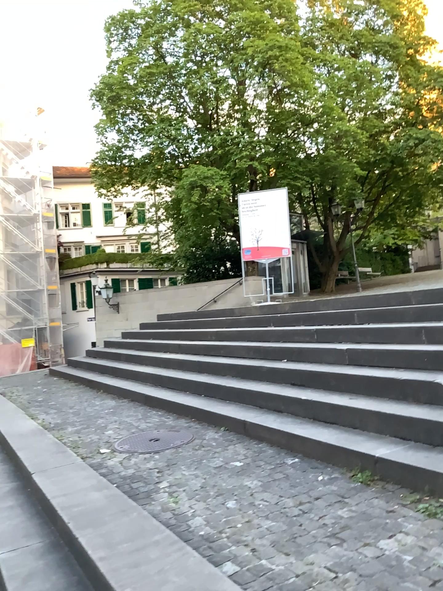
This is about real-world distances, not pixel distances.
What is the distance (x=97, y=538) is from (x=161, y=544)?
341 millimetres

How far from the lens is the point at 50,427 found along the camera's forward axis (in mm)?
4527

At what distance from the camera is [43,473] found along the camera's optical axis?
332cm

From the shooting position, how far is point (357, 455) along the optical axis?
111 inches

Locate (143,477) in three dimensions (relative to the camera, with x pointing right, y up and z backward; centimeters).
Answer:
(-48, -116, -302)

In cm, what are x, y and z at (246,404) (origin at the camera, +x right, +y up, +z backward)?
(23, -100, -429)

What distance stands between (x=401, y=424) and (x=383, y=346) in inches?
44.9

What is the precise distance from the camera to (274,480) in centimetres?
280

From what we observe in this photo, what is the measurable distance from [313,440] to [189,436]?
1155mm

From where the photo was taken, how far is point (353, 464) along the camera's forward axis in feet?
9.32

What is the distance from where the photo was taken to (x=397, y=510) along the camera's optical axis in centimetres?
227

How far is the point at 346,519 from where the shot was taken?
2.22 meters

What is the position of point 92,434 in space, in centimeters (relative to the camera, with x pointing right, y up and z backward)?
(-109, -123, -418)

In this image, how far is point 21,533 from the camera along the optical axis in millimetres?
2705

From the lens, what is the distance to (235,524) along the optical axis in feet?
7.42
